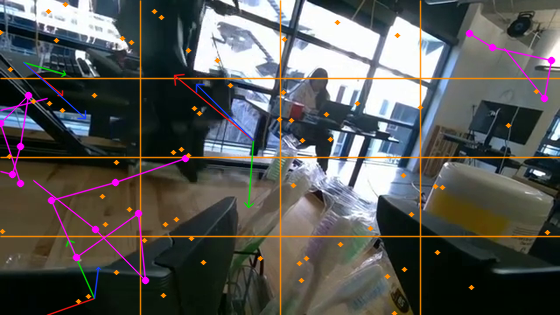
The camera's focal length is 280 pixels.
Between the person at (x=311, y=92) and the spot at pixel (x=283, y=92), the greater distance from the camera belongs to the spot at pixel (x=283, y=92).
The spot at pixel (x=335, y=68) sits 393 centimeters from the camera.
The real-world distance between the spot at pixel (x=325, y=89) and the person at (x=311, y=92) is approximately 15 centimeters.
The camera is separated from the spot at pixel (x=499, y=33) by 445 centimeters.
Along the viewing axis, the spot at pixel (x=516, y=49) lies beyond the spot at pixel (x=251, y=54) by 102 centimeters.
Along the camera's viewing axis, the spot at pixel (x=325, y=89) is 307 centimeters out.
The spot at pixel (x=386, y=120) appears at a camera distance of 454 centimeters.
